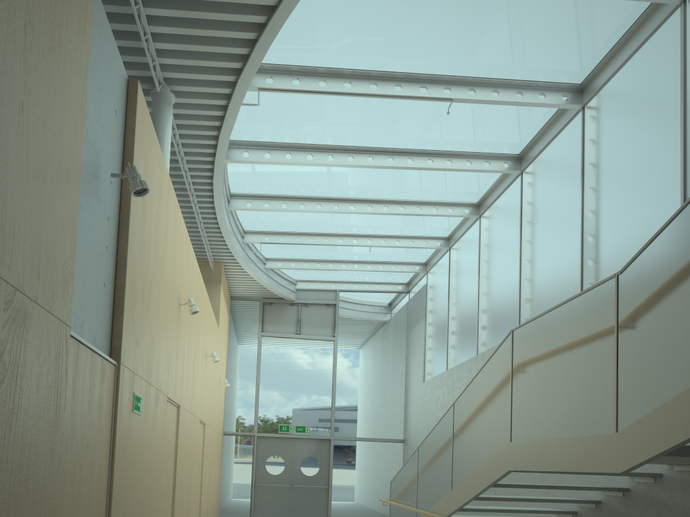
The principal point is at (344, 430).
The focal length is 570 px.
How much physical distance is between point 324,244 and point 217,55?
6162mm

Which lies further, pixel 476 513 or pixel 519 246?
pixel 476 513

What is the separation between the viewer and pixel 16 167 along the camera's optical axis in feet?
7.37

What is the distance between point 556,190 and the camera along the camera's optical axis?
7652 millimetres

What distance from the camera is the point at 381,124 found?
304 inches

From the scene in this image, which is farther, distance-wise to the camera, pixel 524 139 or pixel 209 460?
pixel 209 460

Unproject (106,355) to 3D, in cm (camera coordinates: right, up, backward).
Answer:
(-154, 48, -370)

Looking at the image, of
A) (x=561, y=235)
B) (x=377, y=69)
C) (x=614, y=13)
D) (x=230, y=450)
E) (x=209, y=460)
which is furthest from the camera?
(x=230, y=450)

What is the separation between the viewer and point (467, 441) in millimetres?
6095

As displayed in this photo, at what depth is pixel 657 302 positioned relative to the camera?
3.21 metres

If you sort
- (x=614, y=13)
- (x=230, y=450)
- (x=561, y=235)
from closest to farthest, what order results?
1. (x=614, y=13)
2. (x=561, y=235)
3. (x=230, y=450)

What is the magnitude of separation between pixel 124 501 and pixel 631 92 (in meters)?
6.55

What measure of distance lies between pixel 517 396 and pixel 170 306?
3.55 meters

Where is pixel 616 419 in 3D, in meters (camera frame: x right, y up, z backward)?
(1.67, 0.07, -3.53)

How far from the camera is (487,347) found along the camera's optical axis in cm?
981

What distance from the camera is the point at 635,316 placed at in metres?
3.39

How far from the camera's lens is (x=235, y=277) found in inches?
516

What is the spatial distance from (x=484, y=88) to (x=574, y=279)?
2538 millimetres

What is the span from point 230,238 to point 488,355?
5055mm

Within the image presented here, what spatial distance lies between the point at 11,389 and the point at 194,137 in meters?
5.91

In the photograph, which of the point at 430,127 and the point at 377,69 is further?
the point at 430,127

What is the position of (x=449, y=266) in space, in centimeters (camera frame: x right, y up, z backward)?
(221, 344, -1209)

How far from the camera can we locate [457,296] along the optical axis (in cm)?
1149
